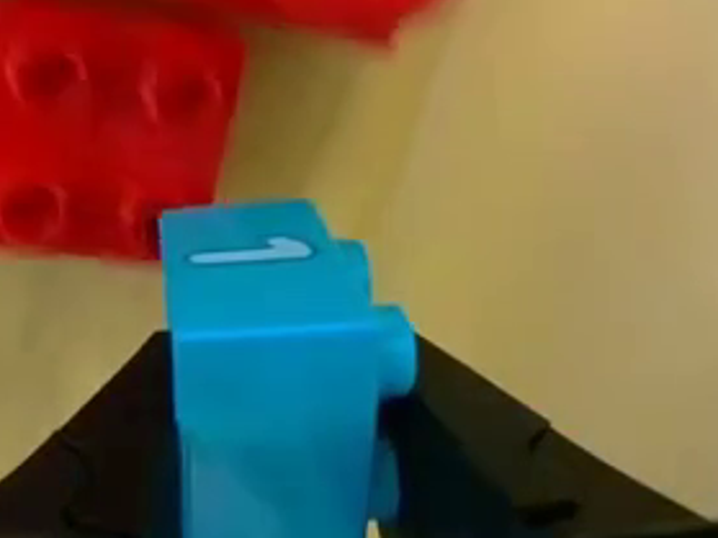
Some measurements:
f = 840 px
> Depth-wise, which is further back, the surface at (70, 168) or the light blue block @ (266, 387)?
The surface at (70, 168)
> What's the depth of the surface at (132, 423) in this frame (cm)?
7.6 cm
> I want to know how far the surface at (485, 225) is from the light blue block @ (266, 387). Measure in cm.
7.1 cm
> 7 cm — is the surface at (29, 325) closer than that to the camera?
No
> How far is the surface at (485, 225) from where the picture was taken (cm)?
14.2 cm
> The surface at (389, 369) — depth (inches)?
3.3 in
